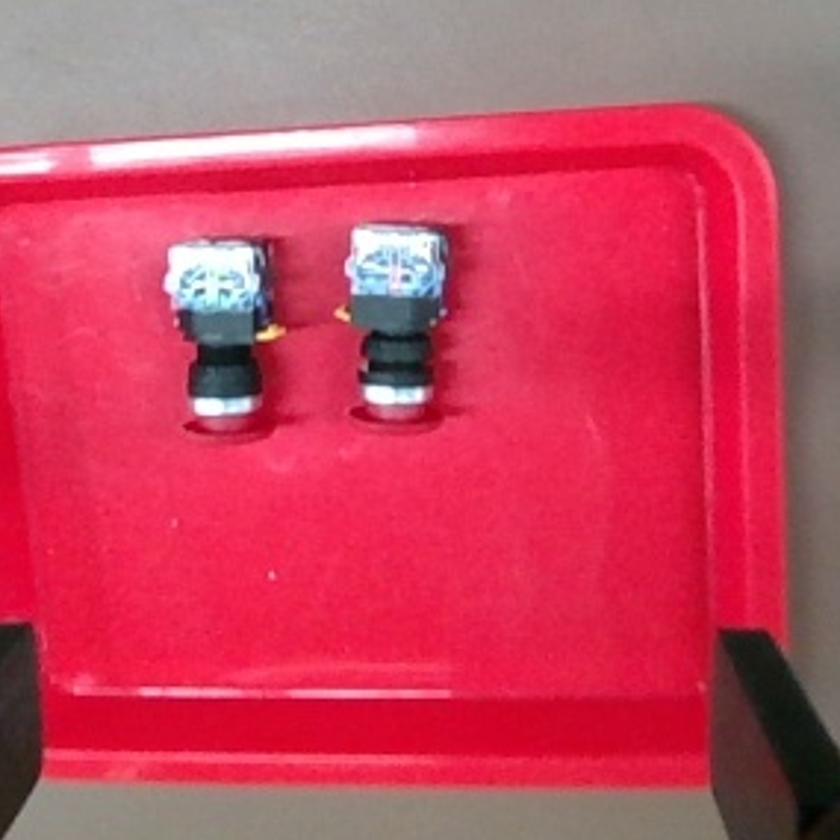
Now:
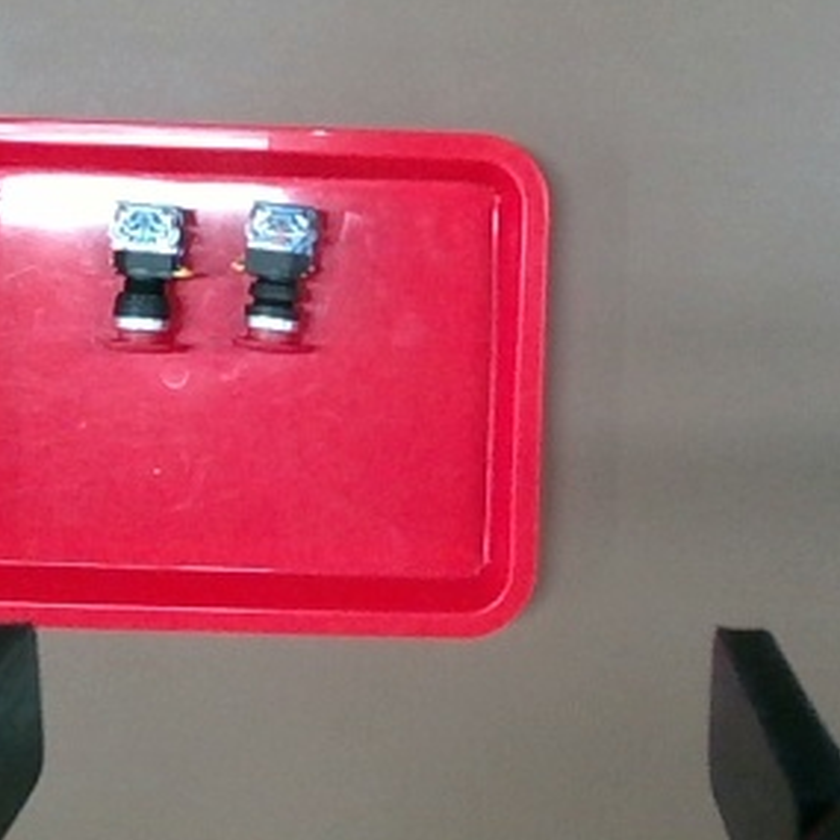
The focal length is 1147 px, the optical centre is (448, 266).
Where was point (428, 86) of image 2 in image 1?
[587, 35]
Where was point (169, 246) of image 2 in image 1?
[247, 301]
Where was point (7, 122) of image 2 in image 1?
[21, 150]
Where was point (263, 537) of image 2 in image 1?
[416, 651]
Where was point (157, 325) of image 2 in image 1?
[245, 405]
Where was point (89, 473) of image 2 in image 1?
[189, 580]
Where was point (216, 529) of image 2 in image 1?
[354, 643]
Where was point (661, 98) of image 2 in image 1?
out of view
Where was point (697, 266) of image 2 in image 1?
out of view
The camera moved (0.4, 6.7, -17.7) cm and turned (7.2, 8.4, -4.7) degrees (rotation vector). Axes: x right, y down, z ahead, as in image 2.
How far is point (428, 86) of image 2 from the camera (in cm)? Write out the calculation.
In image 1: (587, 35)
Lens distortion: small
Corrected for the turn = (587, 35) rotated by (-7.2, -8.4, 4.7) degrees = (429, 188)
Shift in y = 188 - 86 = 102 px
Pixels from centre = 188 - 266 = -78 px
Depth = (focal length × move down - pixels from centre × move ahead) / shift = (1147 × 6.7 - (-78) × (-17.7)) / 102 = (7684.9 - 1380.6) / 102 = 6304.3 / 102 = 61.8 cm
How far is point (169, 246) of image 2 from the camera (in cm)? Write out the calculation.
In image 1: (247, 301)
Lens distortion: small
Corrected for the turn = (247, 301) rotated by (-7.2, -8.4, 4.7) degrees = (56, 426)
Shift in y = 426 - 246 = 180 px
Pixels from centre = 426 - 266 = 160 px
Depth = (focal length × move down - pixels from centre × move ahead) / shift = (1147 × 6.7 - 160 × (-17.7)) / 180 = (7684.9 - (-2832)) / 180 = 10516.9 / 180 = 58.4 cm
